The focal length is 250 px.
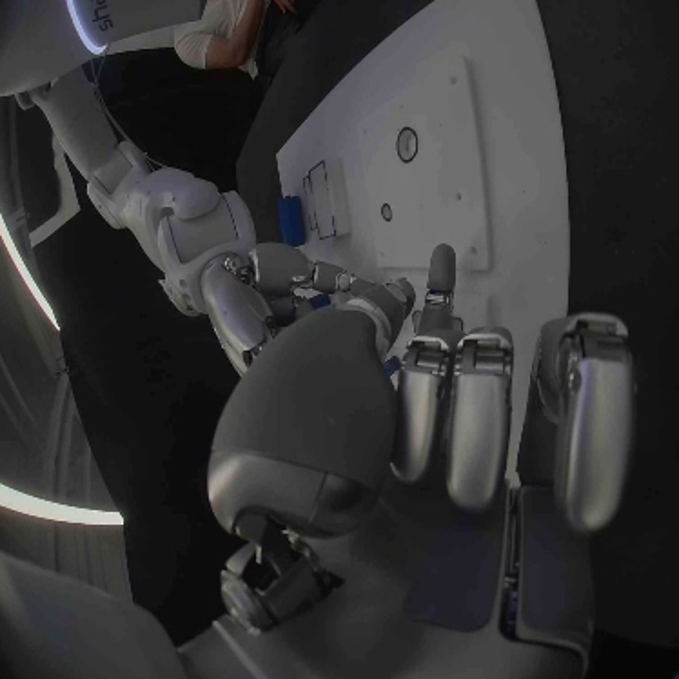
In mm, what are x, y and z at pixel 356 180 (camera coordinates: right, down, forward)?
(14, -125, 223)

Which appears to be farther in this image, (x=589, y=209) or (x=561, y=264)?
(x=561, y=264)

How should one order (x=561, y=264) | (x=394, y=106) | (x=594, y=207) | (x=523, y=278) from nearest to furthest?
1. (x=594, y=207)
2. (x=561, y=264)
3. (x=523, y=278)
4. (x=394, y=106)

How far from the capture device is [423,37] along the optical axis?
116 millimetres

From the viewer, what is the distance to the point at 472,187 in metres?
0.126

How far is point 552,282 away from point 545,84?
0.314 ft

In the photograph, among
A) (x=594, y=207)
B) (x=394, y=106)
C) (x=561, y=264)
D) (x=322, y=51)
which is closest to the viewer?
(x=594, y=207)

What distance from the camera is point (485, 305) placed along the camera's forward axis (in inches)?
5.74

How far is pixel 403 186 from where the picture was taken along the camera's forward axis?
170 mm

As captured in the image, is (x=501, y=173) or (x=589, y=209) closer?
(x=589, y=209)

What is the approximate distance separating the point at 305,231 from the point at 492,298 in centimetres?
26.6

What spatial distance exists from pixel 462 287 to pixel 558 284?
7.0cm

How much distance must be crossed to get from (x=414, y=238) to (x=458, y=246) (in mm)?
39

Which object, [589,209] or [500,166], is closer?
[589,209]

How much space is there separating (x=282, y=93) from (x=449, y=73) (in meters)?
0.300

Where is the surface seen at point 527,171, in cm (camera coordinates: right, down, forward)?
(10.7, -7.7, 10.1)

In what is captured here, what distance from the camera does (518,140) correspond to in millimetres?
98

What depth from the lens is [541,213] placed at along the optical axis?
102 mm

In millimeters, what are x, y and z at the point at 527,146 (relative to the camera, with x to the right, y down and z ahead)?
(106, -88, 95)

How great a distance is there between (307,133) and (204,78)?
3.896 feet

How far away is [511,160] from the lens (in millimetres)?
106

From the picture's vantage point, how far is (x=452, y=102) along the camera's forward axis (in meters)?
0.115

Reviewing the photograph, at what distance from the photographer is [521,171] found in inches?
4.08
